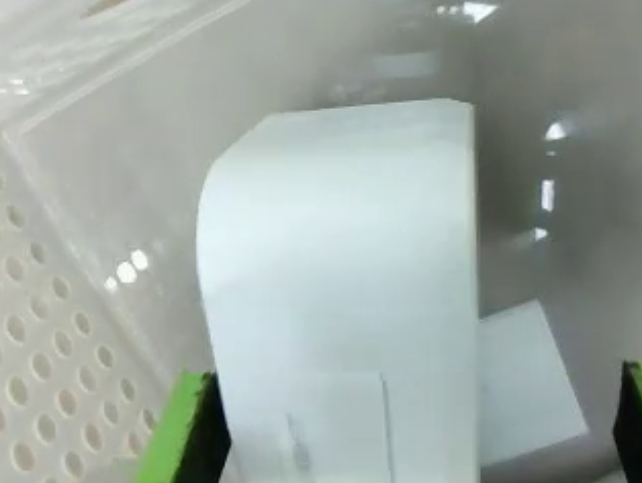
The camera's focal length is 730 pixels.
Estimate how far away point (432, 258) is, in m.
0.118
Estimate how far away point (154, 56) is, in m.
0.185
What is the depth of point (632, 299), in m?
0.194
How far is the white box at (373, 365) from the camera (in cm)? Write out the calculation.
Actual size ≈ 4.6 cm
Endpoints: (217, 369), (477, 364)
Apparent size = √((477 - 217)² + (369 - 364)²) = 260 px
Depth = focal length × actual size / apparent size = 730 × 4.6 / 260 = 12.9 cm
